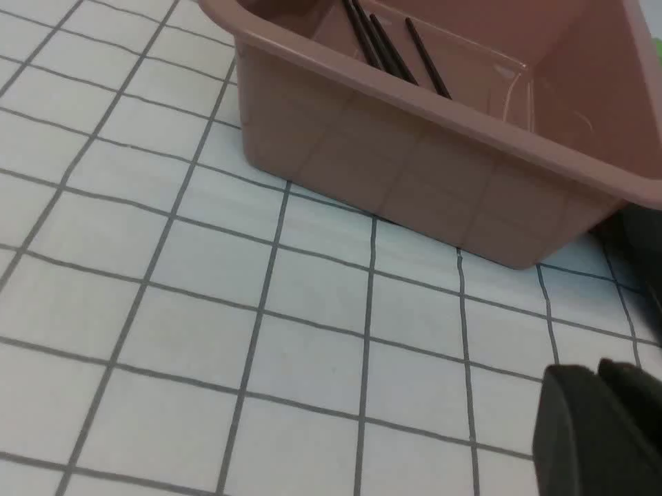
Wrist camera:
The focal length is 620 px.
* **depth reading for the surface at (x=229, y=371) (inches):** 9.3
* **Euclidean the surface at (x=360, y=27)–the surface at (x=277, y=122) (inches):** 7.8
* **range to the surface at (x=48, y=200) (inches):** 10.6
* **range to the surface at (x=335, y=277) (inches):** 11.2
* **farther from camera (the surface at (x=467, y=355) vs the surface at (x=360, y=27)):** surface at (x=360, y=27)
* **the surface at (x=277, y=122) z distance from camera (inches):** 11.1
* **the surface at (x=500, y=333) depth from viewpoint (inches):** 11.4
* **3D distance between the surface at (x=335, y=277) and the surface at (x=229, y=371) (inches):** 2.8
